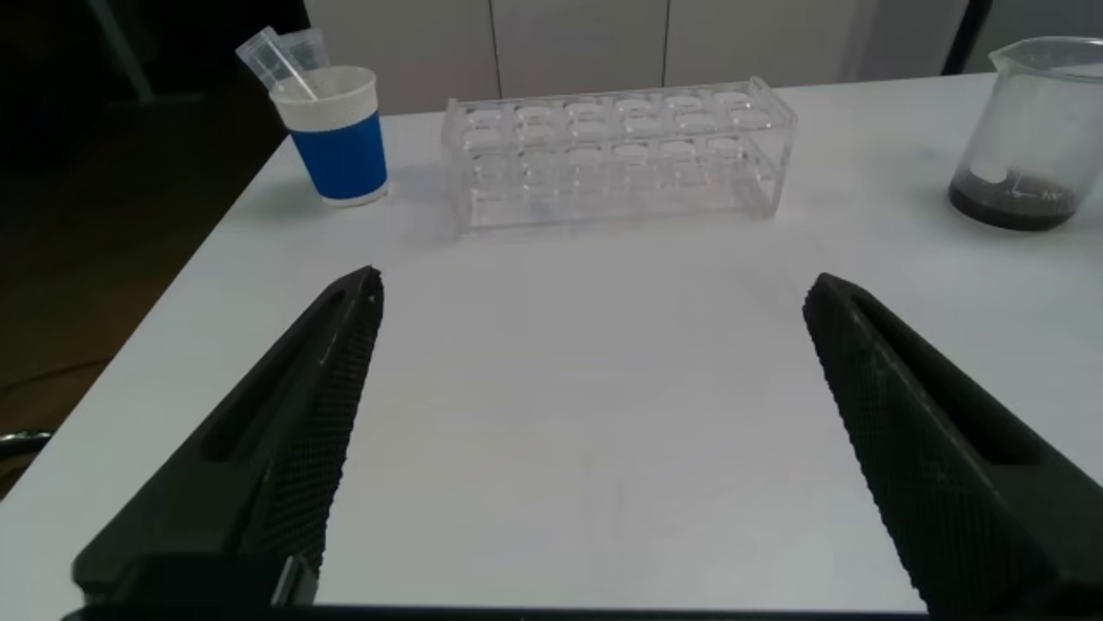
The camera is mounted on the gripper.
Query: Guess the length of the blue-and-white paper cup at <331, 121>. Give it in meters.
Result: 0.105 meters.
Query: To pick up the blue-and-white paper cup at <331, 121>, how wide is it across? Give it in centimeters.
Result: Something like 6.2 centimeters.
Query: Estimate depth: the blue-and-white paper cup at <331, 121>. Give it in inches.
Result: Its depth is about 15.9 inches.
